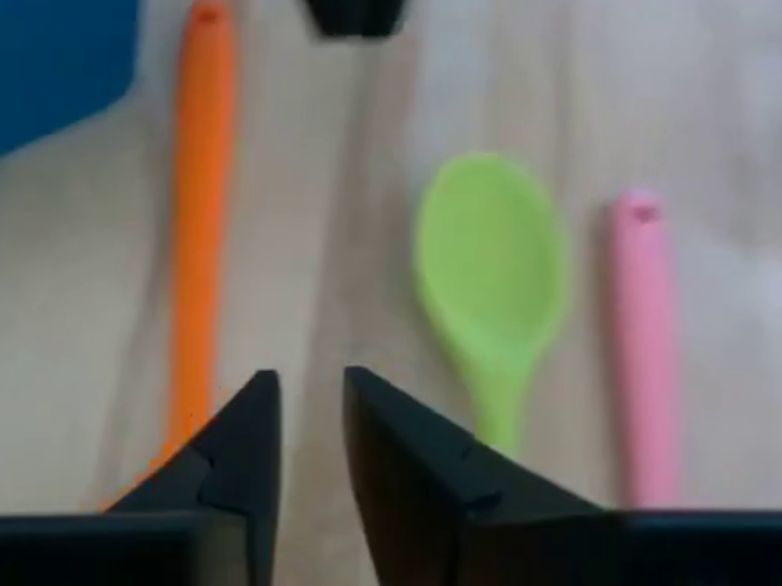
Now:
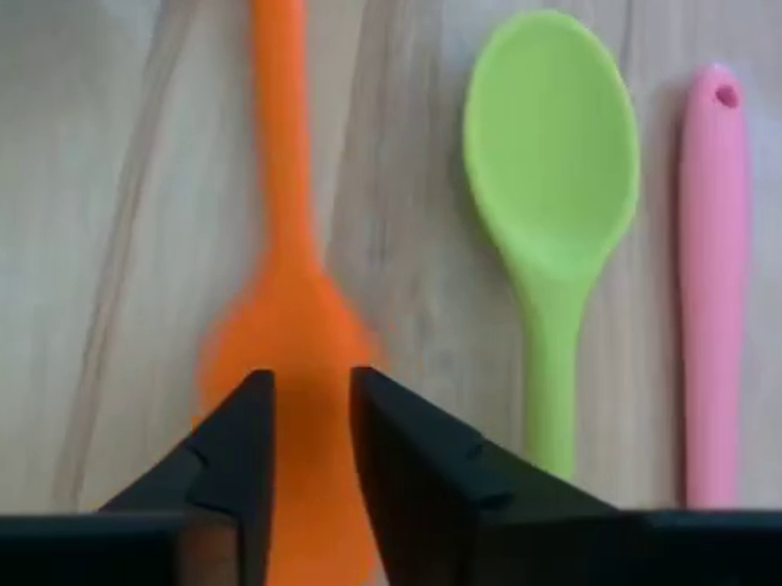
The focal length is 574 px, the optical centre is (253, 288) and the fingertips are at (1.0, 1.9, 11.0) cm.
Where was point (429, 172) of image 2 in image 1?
[391, 282]
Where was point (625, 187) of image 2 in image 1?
[557, 288]
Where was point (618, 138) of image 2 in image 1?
[548, 250]
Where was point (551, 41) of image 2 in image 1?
[485, 178]
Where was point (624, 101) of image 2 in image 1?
[554, 220]
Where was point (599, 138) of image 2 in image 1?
[528, 252]
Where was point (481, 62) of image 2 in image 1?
[427, 193]
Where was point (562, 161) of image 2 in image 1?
[496, 271]
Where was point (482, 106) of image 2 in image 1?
[432, 226]
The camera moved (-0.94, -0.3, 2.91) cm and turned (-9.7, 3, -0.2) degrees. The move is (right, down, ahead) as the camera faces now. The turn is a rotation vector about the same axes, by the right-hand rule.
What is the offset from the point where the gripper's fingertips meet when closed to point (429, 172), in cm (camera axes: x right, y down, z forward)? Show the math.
Same point in image 1: (391, 282)
Lens distortion: small
Without the rotation = (391, 282) rotated by (9.7, -3, 0.2) degrees = (362, 185)
Disparity in x = 362 − 429 = -67 px
Pixels from centre = 362 − 253 = 109 px
Depth = (focal length × move right − pixels from centre × move ahead) ÷ disparity = (574 × (-0.94) − 109 × 2.91) ÷ (-67) = (-539.56 − 317.19) ÷ (-67) = -856.75 ÷ (-67) = 12.8 cm
Right of the camera = (x − centre x) × depth ÷ focal length = (429 − 253) × 12.8 ÷ 574 = 3.9 cm
Down from the camera = (y − centre y) × depth ÷ focal length = (172 − 288) × 12.8 ÷ 574 = -2.6 cm
From the fingertips = (right, down, depth) − fingertips = (3.9, -2.6, 12.8) − (1.0, 1.9, 11.0) = (2.9, -4.5, 1.8) cm
Is that point where the fingertips would close? no
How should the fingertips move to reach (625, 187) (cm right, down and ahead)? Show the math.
Same point in image 1: (557, 288)
Lens distortion: small
Without the rotation = (557, 288) rotated by (9.7, -3, 0.2) degrees = (524, 192)
Disparity in x = 524 − 625 = -101 px
Pixels from centre = 524 − 253 = 271 px
Depth = (focal length × move right − pixels from centre × move ahead) ÷ disparity = (574 × (-0.94) − 271 × 2.91) ÷ (-101) = (-539.56 − 788.61) ÷ (-101) = -1328.17 ÷ (-101) = 13.2 cm
Right of the camera = (x − centre x) × depth ÷ focal length = (625 − 253) × 13.2 ÷ 574 = 8.6 cm
Down from the camera = (y − centre y) × depth ÷ focal length = (187 − 288) × 13.2 ÷ 574 = -2.3 cm
From the fingertips = (right, down, depth) − fingertips = (8.6, -2.3, 13.2) − (1.0, 1.9, 11.0) = (7.6, -4.2, 2.2) cm
Is that point where the fingertips would close? no
